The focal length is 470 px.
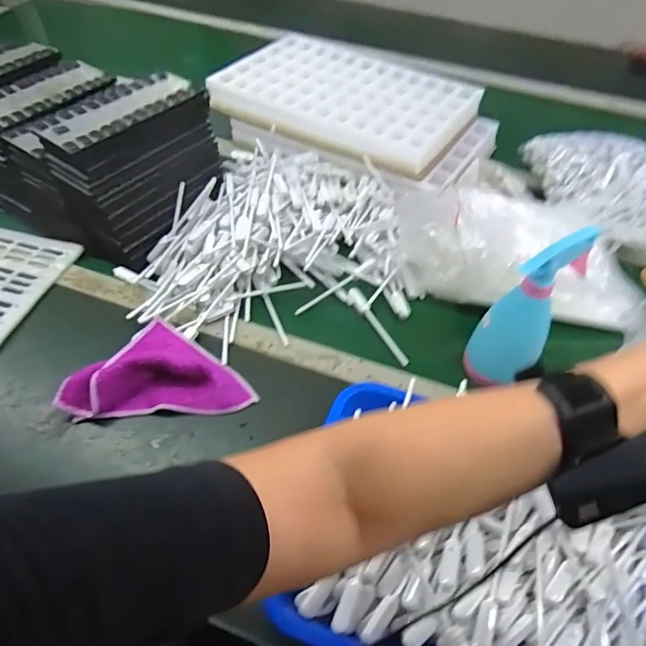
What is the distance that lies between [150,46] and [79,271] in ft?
3.147

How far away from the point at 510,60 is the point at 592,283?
38.11 inches

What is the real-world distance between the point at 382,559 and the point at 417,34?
1355mm

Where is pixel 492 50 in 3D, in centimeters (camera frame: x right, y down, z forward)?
(44.6, -69.8, 134.7)

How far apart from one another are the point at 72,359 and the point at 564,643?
1.936 ft

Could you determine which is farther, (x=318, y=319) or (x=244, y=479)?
(x=318, y=319)

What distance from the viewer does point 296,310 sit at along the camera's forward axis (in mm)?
654

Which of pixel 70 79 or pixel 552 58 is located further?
pixel 552 58

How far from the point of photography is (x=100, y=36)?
1409 mm

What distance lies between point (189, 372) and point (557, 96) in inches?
40.35

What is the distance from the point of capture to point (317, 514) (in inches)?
9.65

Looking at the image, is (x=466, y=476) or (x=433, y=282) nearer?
(x=466, y=476)

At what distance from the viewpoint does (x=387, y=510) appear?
25.7 cm

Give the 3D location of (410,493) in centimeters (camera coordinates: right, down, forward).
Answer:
(5.1, 9.9, 25.9)

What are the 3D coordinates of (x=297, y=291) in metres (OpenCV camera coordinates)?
(-0.034, -0.038, 0.665)

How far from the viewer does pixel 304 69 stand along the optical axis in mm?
923

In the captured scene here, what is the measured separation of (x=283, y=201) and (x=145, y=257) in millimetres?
213

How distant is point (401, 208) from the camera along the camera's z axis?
30.37 inches

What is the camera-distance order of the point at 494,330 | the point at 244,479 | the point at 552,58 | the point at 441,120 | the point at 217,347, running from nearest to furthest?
1. the point at 244,479
2. the point at 494,330
3. the point at 217,347
4. the point at 441,120
5. the point at 552,58

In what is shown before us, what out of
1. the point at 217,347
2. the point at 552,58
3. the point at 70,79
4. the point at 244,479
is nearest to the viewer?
the point at 244,479

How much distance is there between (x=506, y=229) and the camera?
0.602 metres

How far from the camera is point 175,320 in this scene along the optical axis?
643 mm

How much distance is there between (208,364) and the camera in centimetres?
56.3
